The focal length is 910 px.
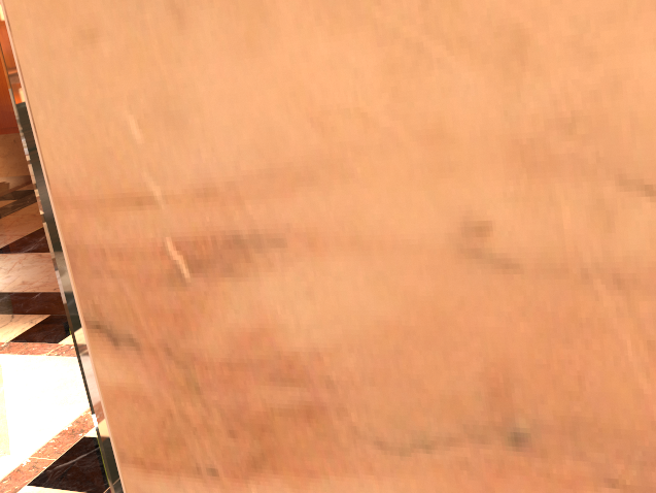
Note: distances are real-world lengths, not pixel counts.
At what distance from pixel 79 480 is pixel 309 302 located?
2.24 meters

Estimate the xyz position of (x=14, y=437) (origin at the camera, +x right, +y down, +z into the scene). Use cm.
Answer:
(-89, 54, 263)

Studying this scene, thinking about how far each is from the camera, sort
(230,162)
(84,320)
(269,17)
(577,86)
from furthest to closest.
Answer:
(84,320), (230,162), (269,17), (577,86)

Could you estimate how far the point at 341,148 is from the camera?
0.81ft

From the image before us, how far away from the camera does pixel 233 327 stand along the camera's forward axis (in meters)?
0.28

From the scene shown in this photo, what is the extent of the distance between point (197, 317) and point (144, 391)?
4cm

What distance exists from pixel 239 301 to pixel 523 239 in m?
0.09

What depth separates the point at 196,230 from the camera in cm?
28

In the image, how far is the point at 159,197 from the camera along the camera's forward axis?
0.91 ft

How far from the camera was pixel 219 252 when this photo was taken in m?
0.27

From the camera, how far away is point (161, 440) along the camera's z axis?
0.31m

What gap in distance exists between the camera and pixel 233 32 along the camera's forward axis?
0.25m

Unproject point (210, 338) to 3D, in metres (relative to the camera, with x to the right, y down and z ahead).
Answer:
(-0.04, 0.03, 0.29)

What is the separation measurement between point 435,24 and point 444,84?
0.05 feet

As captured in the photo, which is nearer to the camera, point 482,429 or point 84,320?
point 482,429

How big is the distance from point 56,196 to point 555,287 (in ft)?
0.52

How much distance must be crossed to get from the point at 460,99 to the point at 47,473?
7.82 feet

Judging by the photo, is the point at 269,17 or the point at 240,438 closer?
the point at 269,17

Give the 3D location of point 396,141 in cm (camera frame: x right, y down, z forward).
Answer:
(2, -3, 24)

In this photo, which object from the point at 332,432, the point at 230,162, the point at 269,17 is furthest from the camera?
the point at 332,432

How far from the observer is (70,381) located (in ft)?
9.64

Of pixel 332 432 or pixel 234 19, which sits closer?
pixel 234 19

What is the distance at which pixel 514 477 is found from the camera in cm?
26
